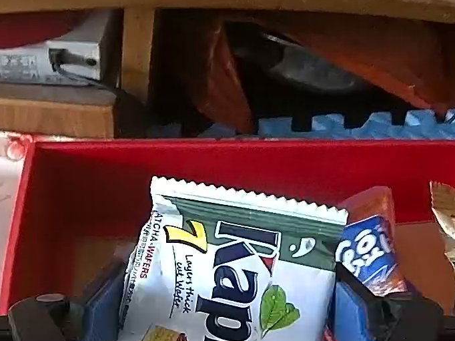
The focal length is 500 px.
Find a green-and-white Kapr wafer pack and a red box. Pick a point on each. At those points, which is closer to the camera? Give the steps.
Green-and-white Kapr wafer pack: at (228, 286), depth ≈ 12.7 cm
Red box: at (83, 202), depth ≈ 27.2 cm
Compare the depths: 12.7 < 27.2
Closer: green-and-white Kapr wafer pack
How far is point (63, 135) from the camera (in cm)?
31.1
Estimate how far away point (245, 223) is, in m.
0.13
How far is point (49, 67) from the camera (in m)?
0.33
